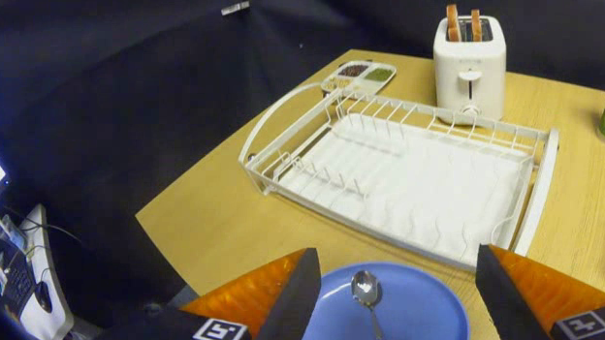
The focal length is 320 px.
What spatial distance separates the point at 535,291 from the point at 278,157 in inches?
18.82

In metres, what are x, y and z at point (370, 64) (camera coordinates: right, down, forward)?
(0.153, -0.285, 0.698)

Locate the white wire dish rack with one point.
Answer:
(401, 170)

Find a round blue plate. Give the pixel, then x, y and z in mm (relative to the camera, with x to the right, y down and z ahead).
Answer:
(401, 329), at (84, 191, 276)

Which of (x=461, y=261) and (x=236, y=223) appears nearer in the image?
(x=461, y=261)

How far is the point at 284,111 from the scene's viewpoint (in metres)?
0.668

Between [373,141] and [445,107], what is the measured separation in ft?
0.451

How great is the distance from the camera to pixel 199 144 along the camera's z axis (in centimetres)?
100.2

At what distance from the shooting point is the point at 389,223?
1.257 ft

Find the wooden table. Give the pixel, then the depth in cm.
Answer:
(596, 195), 28.9 cm

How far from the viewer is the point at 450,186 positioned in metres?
0.390

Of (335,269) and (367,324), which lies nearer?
(367,324)

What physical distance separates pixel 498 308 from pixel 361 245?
285 mm

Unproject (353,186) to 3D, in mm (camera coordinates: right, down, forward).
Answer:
(72, 27, 450)

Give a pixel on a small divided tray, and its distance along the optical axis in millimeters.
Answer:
(361, 75), 670 millimeters

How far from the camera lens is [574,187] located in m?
0.315

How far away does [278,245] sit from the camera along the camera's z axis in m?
0.420

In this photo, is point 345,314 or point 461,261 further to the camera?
point 345,314

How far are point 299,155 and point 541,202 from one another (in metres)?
0.385

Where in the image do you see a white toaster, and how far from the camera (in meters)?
(469, 66), 0.388 meters

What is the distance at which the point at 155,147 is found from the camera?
918mm

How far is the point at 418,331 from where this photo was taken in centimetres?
26.7
